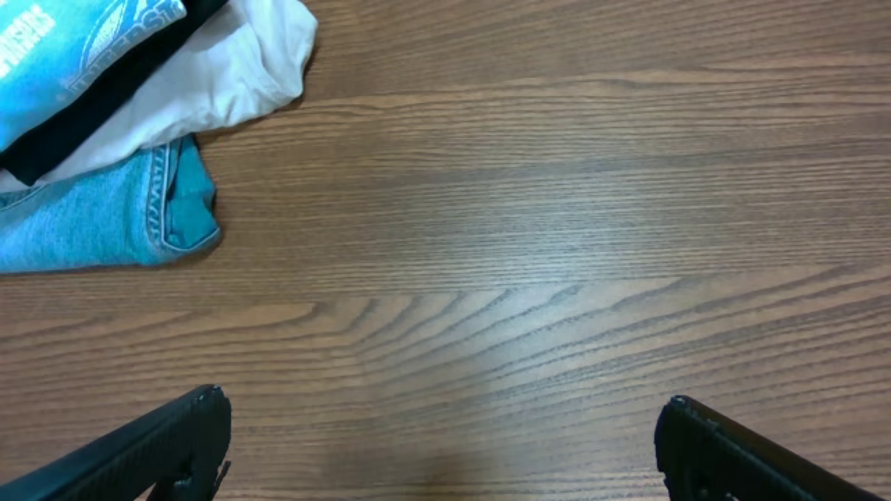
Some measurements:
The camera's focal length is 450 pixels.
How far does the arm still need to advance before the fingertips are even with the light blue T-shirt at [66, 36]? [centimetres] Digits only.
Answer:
19.0
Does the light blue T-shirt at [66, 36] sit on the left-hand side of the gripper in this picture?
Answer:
yes
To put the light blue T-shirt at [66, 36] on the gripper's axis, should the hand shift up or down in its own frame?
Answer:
up
